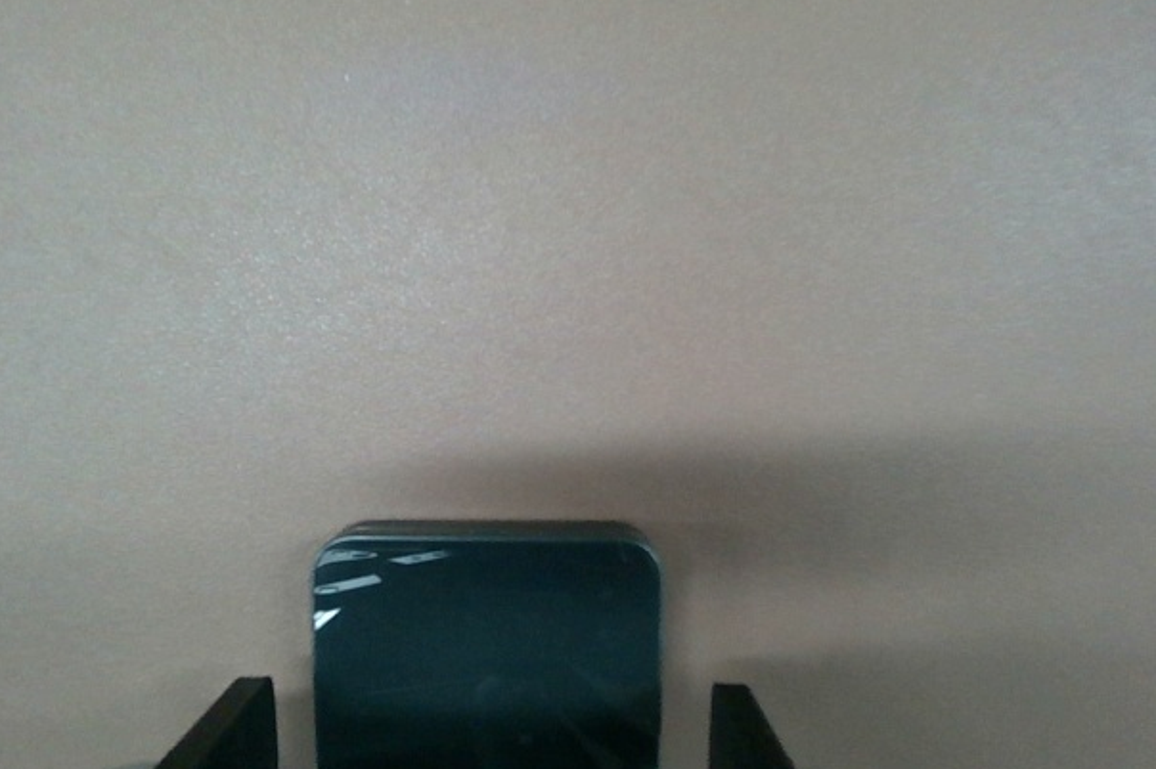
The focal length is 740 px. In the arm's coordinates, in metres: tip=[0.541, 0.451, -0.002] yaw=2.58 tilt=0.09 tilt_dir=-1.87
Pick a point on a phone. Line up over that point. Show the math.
Phone: pixel (490, 695)
Where the gripper would land: (499, 700)
Error right in the image ≈ -0.001 m
Error up in the image ≈ 0.007 m
Image right, in the arm's axes = (cos(yaw), sin(yaw)) = (cos(2.58), sin(2.58)) = (-0.846, 0.533)
Image up, in the arm's axes = (-sin(yaw), cos(yaw)) = (-0.533, -0.846)
Move = error right × image right + error up × image up = -0.001 × (-0.846, 0.533) + 0.007 × (-0.533, -0.846) = (-0.003, -0.006) m
Target = tip + move = (0.541, 0.451) + (-0.003, -0.006) = (0.538, 0.445) m
Length of the move = √((-0.003)² + (-0.006)²) = 0.007 m
Lined up before the move (within 0.02 m)? 0.007 < 0.02, so yes
